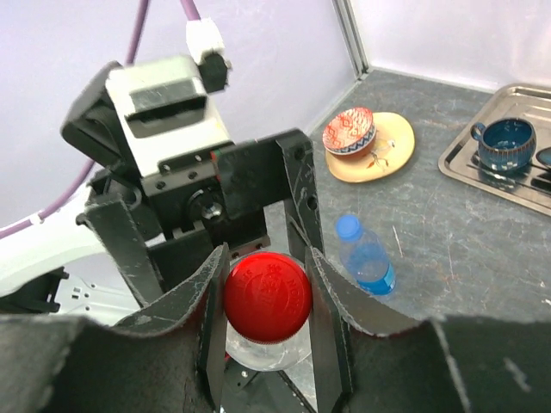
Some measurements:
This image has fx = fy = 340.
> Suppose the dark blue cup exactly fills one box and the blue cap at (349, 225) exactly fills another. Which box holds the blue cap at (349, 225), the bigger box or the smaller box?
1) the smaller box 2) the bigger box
1) the smaller box
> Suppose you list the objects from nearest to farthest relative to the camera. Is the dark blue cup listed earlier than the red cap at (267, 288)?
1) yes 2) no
2) no
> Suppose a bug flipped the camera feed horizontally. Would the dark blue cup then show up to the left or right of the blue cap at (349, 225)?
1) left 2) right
1) left
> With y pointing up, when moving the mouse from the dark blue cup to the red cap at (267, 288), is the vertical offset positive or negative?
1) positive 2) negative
2) negative
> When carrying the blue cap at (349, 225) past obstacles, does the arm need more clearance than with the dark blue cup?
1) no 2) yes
1) no
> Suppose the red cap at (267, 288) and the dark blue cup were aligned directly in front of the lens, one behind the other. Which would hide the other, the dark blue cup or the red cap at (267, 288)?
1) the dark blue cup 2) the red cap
2) the red cap
